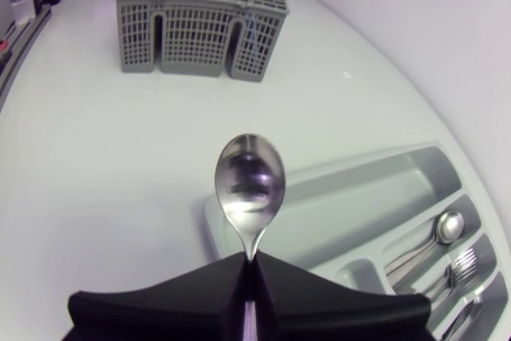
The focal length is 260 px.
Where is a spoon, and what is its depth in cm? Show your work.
Pixel: (249, 185)
Endpoints: (250, 134), (250, 260)
Size in the image = 260 − 134 = 126 px
True size ≈ 4.8 cm
Distance = focal length × true size / size in the image = 260 × 4.8 / 126 = 9.9 cm
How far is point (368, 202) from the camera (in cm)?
28.8
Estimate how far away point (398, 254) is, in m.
0.256
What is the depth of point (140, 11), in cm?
23.2
